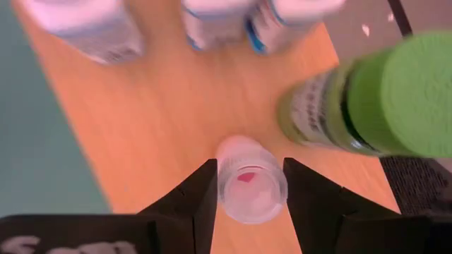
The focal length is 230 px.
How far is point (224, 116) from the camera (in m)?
0.165
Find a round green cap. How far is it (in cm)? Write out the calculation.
Position in the image: (399, 95)
Opposite edges: (399, 45), (399, 154)
Size in the image = 154 - 45 = 109 px
Actual size: about 3.8 cm
Distance = focal length * actual size / size in the image = 230 * 3.8 / 109 = 8.0 cm
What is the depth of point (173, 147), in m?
0.161
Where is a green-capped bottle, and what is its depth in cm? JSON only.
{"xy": [371, 109], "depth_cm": 8.2}
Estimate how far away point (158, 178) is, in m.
0.160
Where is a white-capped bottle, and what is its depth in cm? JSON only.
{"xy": [93, 24], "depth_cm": 9.4}
